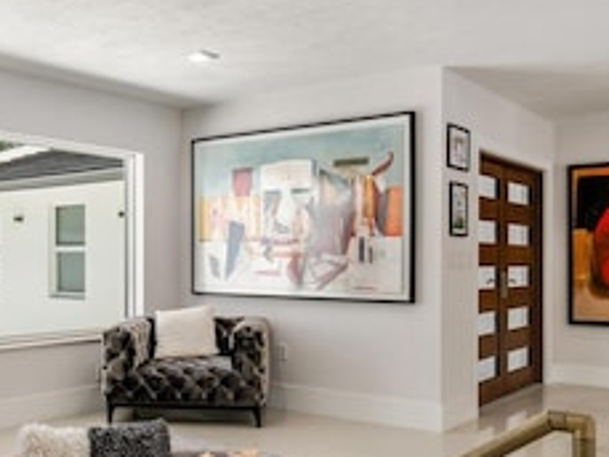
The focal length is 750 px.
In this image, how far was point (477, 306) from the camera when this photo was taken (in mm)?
5980

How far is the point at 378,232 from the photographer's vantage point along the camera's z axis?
5.55 metres

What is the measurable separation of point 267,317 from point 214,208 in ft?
3.48

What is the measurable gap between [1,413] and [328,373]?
8.02 ft

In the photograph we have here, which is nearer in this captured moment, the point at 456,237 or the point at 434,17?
the point at 434,17

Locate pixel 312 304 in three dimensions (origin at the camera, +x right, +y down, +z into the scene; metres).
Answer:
(0.03, 0.60, 5.85)

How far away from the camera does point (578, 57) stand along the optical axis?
5258mm

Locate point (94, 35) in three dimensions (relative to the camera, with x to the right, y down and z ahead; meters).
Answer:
(-1.29, -1.16, 4.48)

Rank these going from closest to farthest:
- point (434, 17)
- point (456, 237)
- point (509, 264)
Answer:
point (434, 17) → point (456, 237) → point (509, 264)

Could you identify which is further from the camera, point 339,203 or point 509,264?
point 509,264

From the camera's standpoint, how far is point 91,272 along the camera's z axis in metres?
6.28

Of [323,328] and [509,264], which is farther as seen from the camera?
[509,264]

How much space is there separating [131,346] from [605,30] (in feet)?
11.9

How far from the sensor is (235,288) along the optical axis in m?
6.20

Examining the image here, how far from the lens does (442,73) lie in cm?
543

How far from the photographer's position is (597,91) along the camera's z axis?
6.33 meters

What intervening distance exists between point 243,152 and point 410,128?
4.82ft

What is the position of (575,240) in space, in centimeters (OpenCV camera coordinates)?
(251, 14, 753)

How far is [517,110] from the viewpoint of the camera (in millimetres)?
6734

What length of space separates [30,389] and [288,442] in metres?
2.00

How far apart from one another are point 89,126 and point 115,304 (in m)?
1.53

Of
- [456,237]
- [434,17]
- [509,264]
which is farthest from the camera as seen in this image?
[509,264]

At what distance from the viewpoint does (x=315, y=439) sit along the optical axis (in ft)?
15.9
